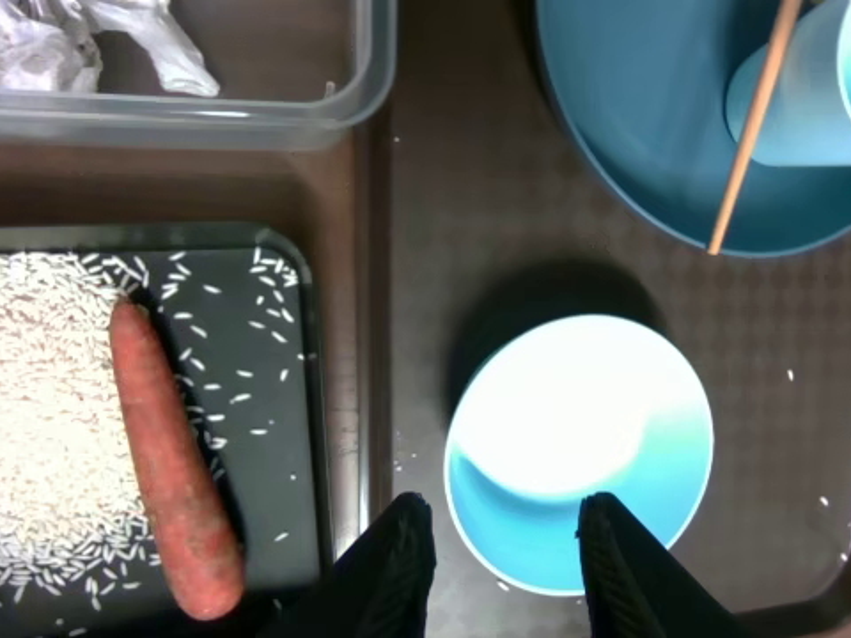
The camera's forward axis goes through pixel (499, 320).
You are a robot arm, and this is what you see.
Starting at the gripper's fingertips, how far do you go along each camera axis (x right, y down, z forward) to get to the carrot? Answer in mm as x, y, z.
(-117, 56, 128)
